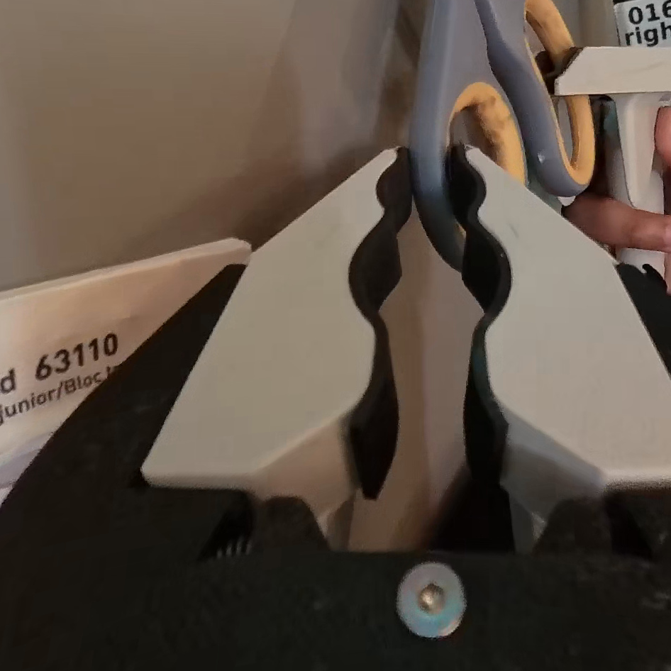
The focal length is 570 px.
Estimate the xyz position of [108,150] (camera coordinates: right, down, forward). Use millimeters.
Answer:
(-39, -34, 105)

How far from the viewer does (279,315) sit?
0.089 m

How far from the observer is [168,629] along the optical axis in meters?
0.058

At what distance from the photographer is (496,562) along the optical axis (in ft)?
0.187

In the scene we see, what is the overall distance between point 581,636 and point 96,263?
94 millimetres

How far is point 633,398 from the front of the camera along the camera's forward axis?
70mm

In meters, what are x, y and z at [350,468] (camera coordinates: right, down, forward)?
(0.003, 0.015, 0.076)

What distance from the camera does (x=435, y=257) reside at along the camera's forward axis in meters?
0.209

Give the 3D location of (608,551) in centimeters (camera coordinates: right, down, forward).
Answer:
(2.8, 2.1, 6.0)

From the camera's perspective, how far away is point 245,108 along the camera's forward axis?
0.409ft

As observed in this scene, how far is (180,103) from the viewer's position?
11.3 cm

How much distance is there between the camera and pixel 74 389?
10.8 centimetres

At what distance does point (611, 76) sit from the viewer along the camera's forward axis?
0.159 meters
